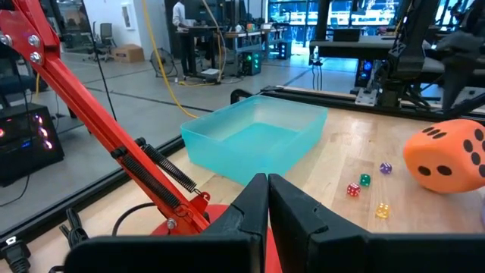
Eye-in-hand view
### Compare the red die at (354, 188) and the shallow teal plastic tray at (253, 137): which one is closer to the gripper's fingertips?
The red die

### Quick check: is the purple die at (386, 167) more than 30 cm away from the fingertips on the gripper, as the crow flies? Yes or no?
Yes

